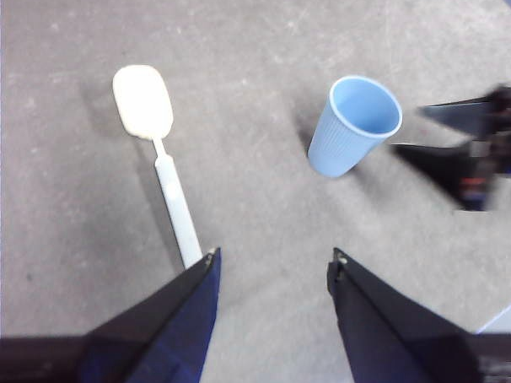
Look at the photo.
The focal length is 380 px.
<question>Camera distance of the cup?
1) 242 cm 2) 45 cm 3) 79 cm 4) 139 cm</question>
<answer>2)</answer>
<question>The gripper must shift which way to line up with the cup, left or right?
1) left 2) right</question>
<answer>2)</answer>
